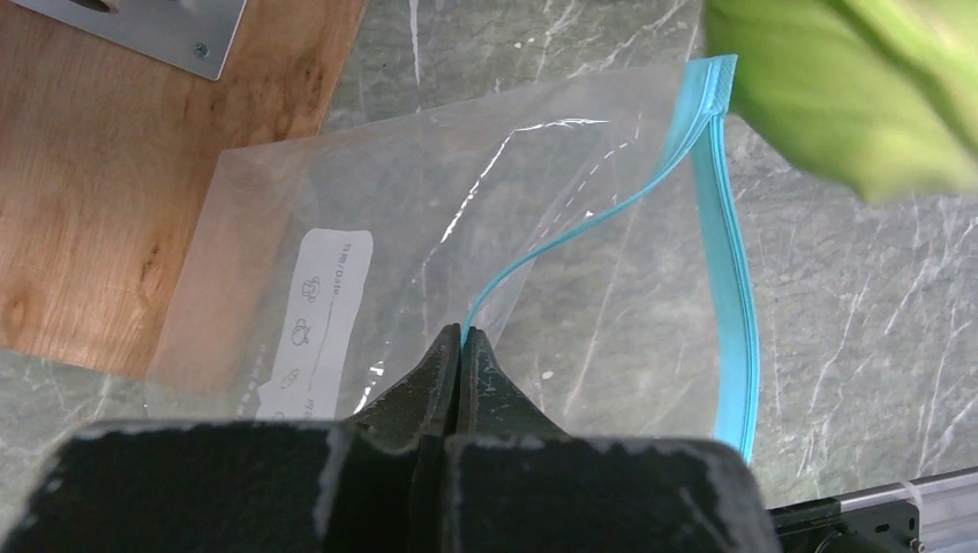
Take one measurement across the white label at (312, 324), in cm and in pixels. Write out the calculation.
Actual span ≈ 4.3 cm
Endpoints: (285, 318), (350, 333)
Span in the image = √((350 − 285)² + (333 − 318)²) = 67 px
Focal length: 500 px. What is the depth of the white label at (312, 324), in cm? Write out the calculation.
Depth = focal length × actual span / span in the image = 500 × 4.3 / 67 = 32.1 cm
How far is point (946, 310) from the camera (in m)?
0.46
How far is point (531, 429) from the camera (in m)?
0.08
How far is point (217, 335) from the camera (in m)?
0.29
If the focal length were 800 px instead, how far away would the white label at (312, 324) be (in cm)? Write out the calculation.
Depth = focal length × actual span / span in the image = 800 × 4.3 / 67 = 51.3 cm
